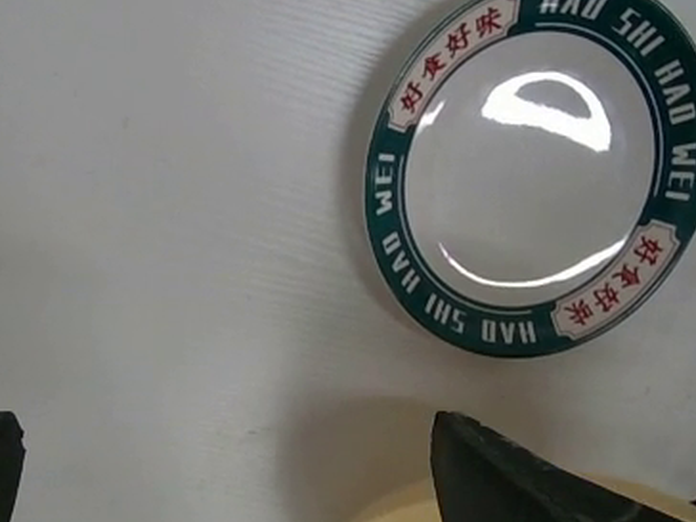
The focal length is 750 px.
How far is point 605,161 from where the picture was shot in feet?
1.282

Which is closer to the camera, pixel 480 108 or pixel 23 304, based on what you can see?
pixel 23 304

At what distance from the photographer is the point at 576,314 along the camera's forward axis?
0.400 metres

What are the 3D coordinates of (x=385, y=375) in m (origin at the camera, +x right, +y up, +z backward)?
(0.019, -0.059, -0.389)

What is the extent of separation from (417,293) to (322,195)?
66 millimetres

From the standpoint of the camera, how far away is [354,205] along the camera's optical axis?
0.363 m

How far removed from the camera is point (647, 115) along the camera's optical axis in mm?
390

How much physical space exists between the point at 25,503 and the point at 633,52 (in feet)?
1.193

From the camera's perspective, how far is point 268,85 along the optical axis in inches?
13.32

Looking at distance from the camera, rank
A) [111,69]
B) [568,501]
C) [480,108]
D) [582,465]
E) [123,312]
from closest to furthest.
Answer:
[568,501], [111,69], [123,312], [480,108], [582,465]

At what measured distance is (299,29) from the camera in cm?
33.7

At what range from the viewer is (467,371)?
1.318 ft

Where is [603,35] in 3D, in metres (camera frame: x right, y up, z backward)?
(0.115, 0.102, -0.372)

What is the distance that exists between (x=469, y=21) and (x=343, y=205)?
9.5 centimetres

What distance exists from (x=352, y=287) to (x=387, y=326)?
0.028m

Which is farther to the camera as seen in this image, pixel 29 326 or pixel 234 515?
pixel 234 515

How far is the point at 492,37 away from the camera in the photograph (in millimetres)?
357

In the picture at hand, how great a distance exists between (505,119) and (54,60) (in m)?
0.205

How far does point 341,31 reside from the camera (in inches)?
13.50

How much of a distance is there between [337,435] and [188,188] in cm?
15.0

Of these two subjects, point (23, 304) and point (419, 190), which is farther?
point (419, 190)

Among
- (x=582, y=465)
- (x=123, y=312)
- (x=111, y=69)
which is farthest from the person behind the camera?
(x=582, y=465)

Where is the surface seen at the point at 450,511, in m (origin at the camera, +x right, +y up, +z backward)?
(0.018, -0.045, -0.134)
